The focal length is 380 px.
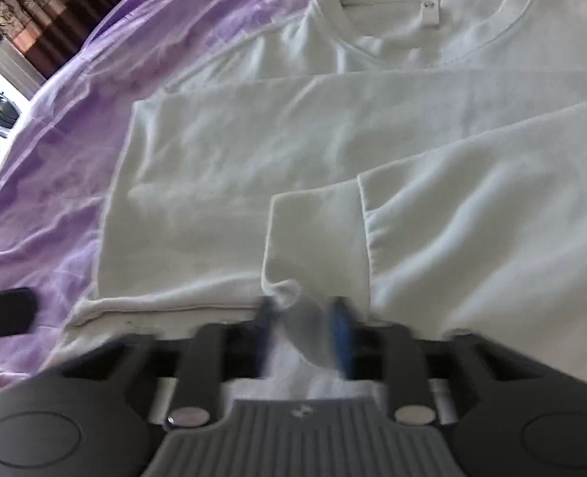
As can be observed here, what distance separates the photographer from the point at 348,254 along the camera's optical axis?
17.2 centimetres

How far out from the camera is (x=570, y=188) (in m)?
0.148

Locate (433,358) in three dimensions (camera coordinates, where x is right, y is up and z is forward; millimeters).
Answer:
(32, -28, 81)

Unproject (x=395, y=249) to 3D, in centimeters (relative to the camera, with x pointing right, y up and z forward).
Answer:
(4.7, -0.6, 17.5)

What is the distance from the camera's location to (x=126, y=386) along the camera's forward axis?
64 mm

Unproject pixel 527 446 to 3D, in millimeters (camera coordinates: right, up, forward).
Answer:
(36, -33, 45)

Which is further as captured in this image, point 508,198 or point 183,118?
point 183,118

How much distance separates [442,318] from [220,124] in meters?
0.202

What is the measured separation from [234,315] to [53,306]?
0.189 meters

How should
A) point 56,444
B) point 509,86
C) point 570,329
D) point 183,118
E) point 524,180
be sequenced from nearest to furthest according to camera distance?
1. point 56,444
2. point 570,329
3. point 524,180
4. point 509,86
5. point 183,118

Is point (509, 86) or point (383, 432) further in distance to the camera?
point (509, 86)

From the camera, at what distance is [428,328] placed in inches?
6.10

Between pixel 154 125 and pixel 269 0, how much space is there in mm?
164

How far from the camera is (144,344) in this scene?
0.083 m

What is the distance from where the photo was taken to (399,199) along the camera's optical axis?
7.17 inches

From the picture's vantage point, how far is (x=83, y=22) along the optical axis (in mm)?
1259

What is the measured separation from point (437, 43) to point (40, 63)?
1541mm

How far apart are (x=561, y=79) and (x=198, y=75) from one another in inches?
11.31

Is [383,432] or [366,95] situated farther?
[366,95]

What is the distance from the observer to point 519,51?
0.614 feet

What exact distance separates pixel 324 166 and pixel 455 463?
0.190 meters

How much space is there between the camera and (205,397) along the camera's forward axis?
0.209 feet

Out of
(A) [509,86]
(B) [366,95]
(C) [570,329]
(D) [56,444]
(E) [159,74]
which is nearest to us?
(D) [56,444]
